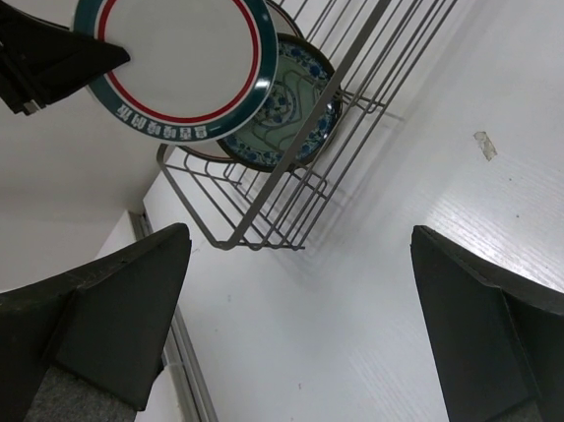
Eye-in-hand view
Distance the end effector must still advance to come level with the blue patterned plate near <295, 112>? Report lengths in m.
=> about 0.262 metres
Check whether the blue patterned plate near <295, 112> lies right of the TCP.
=> no
